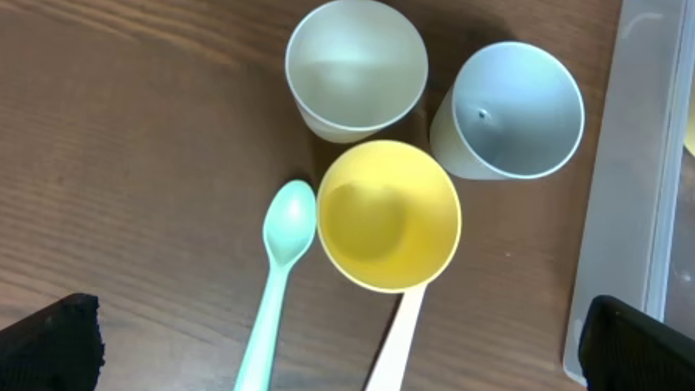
Tell me how far the end effector's fingertips are from the yellow cup at (387, 196).
Measured from the fingertips, the yellow cup at (387, 196) is 24.2 cm away.
Is the spoon at (290, 219) still farther away than 14 cm along the line the tool tip is pointing?
Yes
distance left right from fingers to the spoon at (290, 219)?
The lateral move that lines the hand up with the spoon at (290, 219) is 2.7 cm to the left.
